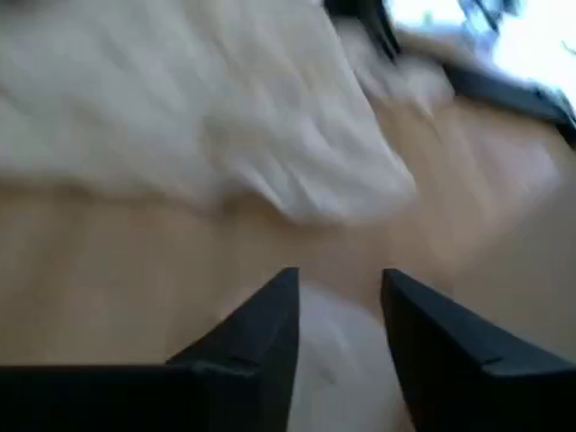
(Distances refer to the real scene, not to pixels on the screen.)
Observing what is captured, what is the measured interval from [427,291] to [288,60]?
0.861ft

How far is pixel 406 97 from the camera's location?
1.299 ft

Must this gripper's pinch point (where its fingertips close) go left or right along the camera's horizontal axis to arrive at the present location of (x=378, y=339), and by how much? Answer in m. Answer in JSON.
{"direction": "right", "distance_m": 0.042}

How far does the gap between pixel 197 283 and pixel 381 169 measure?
0.555 feet

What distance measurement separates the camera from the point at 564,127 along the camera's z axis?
44.6 centimetres

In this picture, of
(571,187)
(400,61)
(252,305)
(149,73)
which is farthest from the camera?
(400,61)

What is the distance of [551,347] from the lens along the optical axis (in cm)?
19.4

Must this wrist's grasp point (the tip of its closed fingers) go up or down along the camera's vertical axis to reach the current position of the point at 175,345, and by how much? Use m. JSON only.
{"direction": "down", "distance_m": 0.050}

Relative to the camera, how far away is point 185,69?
11.18 inches

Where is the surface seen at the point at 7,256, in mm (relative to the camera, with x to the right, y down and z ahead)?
(-150, 22, 213)

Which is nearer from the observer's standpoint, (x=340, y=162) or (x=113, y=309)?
(x=113, y=309)

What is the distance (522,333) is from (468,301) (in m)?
0.049

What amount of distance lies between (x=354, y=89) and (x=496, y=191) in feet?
0.538

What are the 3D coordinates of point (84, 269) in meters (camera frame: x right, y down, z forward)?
(-0.113, 0.030, 0.220)

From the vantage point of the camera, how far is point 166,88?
0.279 m

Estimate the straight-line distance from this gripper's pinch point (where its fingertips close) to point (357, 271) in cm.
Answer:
16.1

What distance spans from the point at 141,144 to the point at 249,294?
13.0 centimetres

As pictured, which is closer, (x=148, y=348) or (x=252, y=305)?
(x=252, y=305)

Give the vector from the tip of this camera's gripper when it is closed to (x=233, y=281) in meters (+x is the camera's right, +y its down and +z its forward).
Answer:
(-0.048, 0.021, 0.130)

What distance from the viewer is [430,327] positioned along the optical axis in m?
0.072

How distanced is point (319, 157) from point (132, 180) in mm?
133

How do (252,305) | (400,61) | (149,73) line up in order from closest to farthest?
(252,305), (149,73), (400,61)

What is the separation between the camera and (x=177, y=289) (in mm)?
227

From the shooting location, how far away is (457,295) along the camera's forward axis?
0.891 feet

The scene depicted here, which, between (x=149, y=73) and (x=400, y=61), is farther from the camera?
(x=400, y=61)

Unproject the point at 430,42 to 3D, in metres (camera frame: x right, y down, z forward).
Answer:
(0.165, -0.201, 0.444)

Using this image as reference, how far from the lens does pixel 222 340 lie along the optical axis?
66mm
